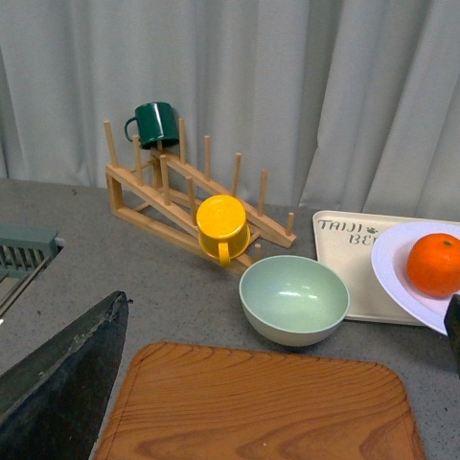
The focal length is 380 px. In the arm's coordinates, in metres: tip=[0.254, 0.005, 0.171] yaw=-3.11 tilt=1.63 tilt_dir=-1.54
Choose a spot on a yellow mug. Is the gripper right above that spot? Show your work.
Yellow mug: at (221, 215)
Going straight down, the gripper lands: below the picture
Gap right in the picture ≈ -0.042 m
Gap up in the picture ≈ 0.390 m
Picture right, in the arm's axes = (cos(yaw), sin(yaw)) = (cos(-3.11), sin(-3.11)) = (-1.000, -0.032)
Picture up, in the arm's axes = (-sin(yaw), cos(yaw)) = (0.032, -1.000)
Move = gap right × picture right + gap up × picture up = -0.042 × (-1.000, -0.032) + 0.390 × (0.032, -1.000) = (0.054, -0.389) m
New position = tip + move = (0.254, 0.005) + (0.054, -0.389) = (0.308, -0.384) m
Distance to move = √(0.054² + (-0.389)²) = 0.393 m
Lined up (within 0.02 m)? 0.393 ≥ 0.02, so no
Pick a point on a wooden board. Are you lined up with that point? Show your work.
Wooden board: at (192, 402)
Going straight down, the gripper lands: below the picture
Gap right in the picture ≈ -0.060 m
Gap up in the picture ≈ 0.189 m
Picture right, in the arm's axes = (cos(yaw), sin(yaw)) = (cos(-3.11), sin(-3.11)) = (-1.000, -0.032)
Picture up, in the arm's axes = (-sin(yaw), cos(yaw)) = (0.032, -1.000)
Move = gap right × picture right + gap up × picture up = -0.060 × (-1.000, -0.032) + 0.189 × (0.032, -1.000) = (0.066, -0.187) m
New position = tip + move = (0.254, 0.005) + (0.066, -0.187) = (0.320, -0.182) m
Distance to move = √(0.066² + (-0.187)²) = 0.198 m
Lined up (within 0.02 m)? 0.198 ≥ 0.02, so no
